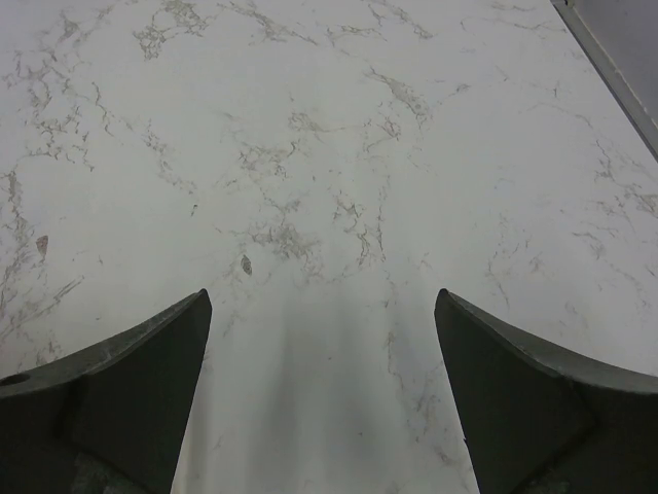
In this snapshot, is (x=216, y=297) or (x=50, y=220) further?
(x=50, y=220)

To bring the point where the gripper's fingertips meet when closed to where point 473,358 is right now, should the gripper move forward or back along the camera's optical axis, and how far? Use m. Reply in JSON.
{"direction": "back", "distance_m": 0.035}

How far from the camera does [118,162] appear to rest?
27.8 centimetres

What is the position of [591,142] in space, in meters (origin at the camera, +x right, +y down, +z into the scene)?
(0.187, -0.075, 0.281)

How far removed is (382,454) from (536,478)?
11.4 cm

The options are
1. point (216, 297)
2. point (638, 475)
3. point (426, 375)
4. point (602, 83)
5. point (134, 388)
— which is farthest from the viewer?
point (602, 83)

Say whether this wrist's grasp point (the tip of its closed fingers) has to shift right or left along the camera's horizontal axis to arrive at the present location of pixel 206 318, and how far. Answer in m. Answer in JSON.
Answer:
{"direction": "left", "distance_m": 0.042}

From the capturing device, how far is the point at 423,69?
325 mm

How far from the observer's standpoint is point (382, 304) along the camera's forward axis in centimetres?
22.1

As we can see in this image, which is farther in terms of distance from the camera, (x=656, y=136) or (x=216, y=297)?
(x=656, y=136)

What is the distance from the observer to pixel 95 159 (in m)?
0.280

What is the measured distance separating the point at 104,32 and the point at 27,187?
18.0 cm

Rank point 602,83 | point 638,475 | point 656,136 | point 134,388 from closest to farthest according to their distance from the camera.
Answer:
point 638,475 < point 134,388 < point 656,136 < point 602,83

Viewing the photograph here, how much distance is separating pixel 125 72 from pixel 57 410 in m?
0.337

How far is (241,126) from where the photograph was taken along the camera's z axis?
0.966 ft

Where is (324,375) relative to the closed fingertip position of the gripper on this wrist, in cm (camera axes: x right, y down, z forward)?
(0.1, 4.3, 5.3)

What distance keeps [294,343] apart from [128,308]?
0.313 ft

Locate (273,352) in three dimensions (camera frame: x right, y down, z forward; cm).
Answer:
(-2.7, 5.4, 20.8)

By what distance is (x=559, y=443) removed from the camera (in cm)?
7.2

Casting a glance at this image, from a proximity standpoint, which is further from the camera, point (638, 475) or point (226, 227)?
point (226, 227)

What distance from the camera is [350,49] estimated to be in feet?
1.115

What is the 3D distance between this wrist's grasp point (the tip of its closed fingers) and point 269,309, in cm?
7.8

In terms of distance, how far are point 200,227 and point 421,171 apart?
14.8 cm

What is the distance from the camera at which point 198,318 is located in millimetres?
138

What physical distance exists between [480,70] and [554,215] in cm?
14.5

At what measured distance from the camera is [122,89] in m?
0.318

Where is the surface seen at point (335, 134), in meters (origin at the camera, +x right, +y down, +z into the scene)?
(0.006, -0.082, 0.289)
